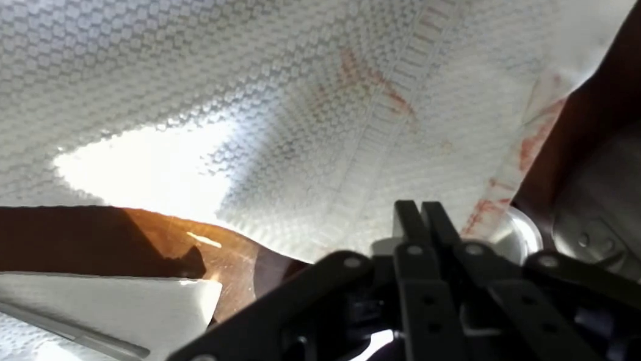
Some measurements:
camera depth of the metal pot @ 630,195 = 23.3 centimeters.
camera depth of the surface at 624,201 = 23.6 centimeters.
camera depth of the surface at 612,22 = 18.9 centimeters.
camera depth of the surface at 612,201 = 24.2 centimeters.
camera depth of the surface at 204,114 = 18.5 centimeters.
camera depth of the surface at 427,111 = 21.0 centimeters.
